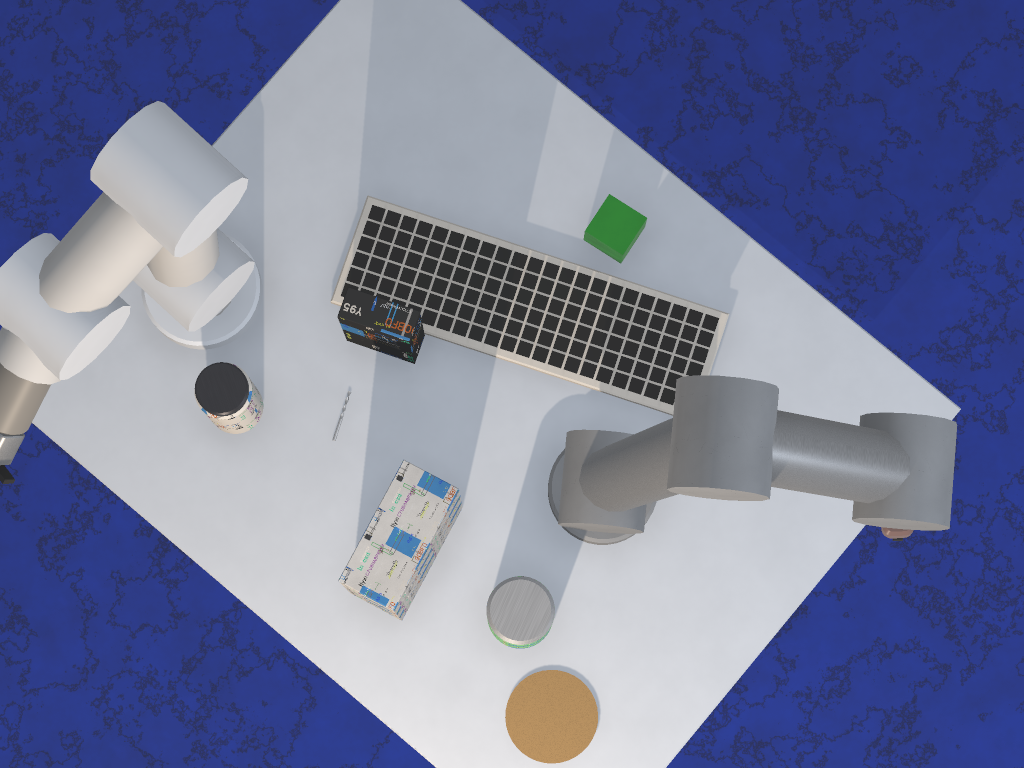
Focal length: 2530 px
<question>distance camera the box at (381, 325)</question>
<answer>8.9 feet</answer>
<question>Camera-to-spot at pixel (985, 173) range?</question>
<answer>12.4 feet</answer>
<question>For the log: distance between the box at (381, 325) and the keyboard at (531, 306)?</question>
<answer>0.7 feet</answer>
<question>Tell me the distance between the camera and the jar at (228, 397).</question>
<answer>8.9 feet</answer>
